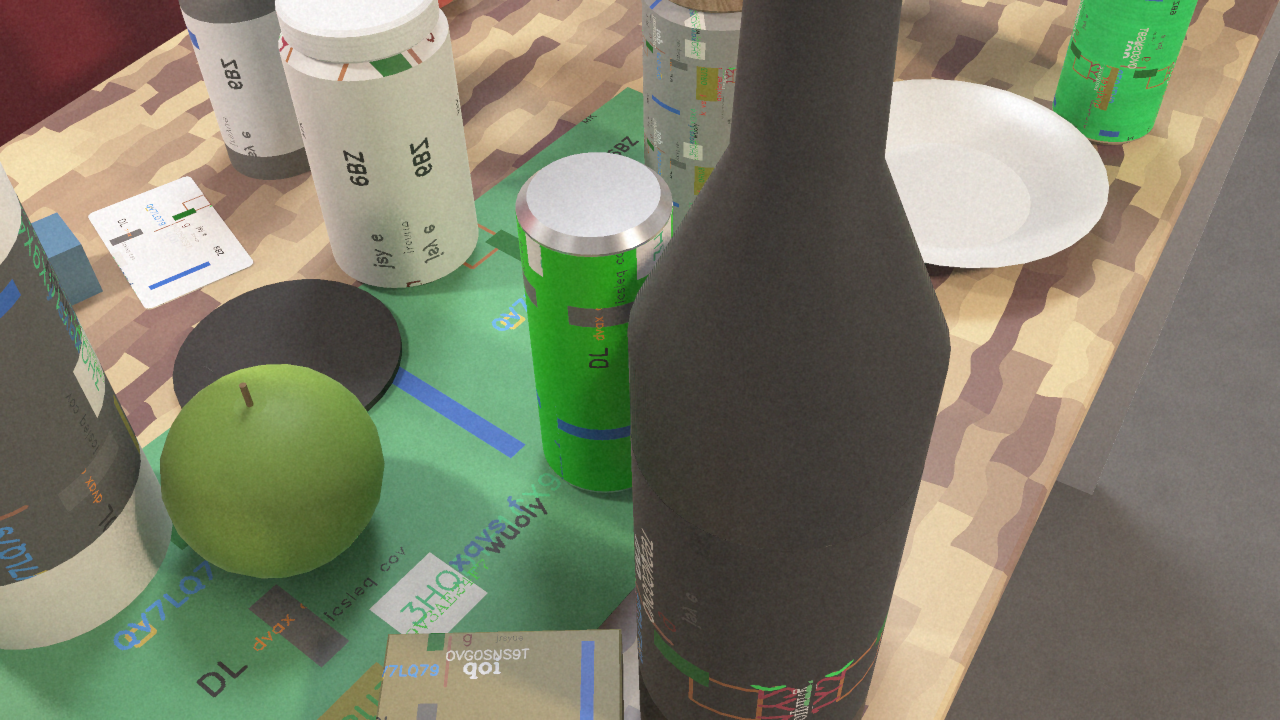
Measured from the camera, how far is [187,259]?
58.7 cm

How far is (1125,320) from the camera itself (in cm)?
55.1

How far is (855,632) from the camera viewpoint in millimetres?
327

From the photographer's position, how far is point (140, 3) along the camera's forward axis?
2.938 feet

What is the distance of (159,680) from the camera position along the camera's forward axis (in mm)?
432

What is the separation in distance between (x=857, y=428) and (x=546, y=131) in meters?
0.43

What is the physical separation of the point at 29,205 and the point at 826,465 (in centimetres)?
51.0

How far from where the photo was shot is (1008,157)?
623 millimetres

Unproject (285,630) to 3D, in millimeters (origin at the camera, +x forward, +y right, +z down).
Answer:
(445, -130, 99)

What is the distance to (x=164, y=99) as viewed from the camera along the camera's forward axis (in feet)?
2.24

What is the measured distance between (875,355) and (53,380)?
26.9 cm

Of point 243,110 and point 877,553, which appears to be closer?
point 877,553

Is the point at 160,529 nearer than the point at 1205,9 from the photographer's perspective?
Yes

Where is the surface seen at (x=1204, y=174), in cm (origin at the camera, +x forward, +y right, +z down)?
(109.1, 50.8, -16.7)

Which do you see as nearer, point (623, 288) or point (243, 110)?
point (623, 288)

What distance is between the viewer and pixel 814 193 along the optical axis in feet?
0.78

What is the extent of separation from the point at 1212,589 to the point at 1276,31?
0.64 m
